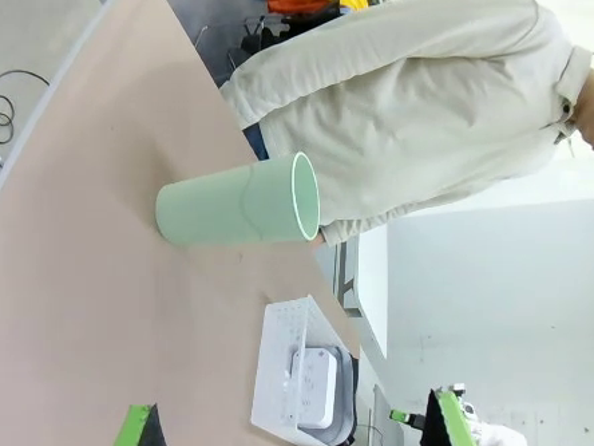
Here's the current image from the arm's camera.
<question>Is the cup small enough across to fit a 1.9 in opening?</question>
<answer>No.</answer>
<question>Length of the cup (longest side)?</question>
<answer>Approximately 6.9 in.</answer>
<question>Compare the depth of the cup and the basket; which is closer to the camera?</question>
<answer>The cup.</answer>
